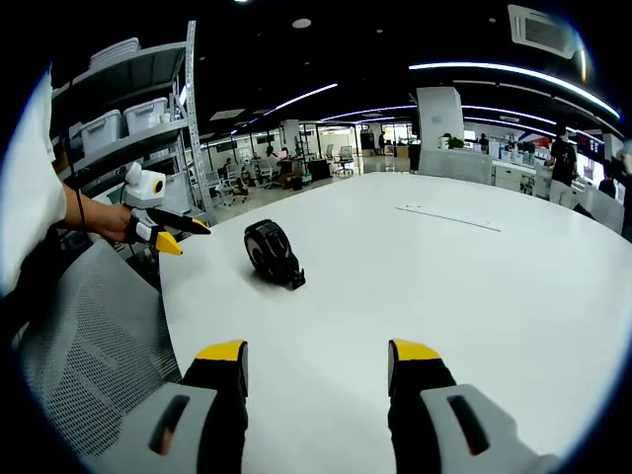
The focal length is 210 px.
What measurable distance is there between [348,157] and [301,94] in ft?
6.940

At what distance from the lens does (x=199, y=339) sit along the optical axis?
208mm

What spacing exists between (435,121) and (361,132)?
209.0 centimetres

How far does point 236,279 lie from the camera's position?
32.4 centimetres

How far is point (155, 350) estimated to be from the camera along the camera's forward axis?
188mm

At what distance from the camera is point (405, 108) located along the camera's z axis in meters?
4.540

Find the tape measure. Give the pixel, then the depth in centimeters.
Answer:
[272,252], 27.8 centimeters

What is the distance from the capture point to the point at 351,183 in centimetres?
91.9

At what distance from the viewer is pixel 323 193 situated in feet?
2.594

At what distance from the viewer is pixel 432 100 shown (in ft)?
12.319

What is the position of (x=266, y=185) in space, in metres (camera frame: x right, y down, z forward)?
(-1.379, -1.535, 5.160)

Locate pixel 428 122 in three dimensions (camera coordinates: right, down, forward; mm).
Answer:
(2741, -3060, 4100)

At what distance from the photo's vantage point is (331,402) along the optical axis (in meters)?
0.136

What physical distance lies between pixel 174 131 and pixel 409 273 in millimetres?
1294

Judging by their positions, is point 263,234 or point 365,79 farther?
point 365,79

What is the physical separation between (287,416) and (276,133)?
621.1cm

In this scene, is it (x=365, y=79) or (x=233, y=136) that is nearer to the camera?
(x=365, y=79)

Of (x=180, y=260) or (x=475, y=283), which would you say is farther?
(x=180, y=260)
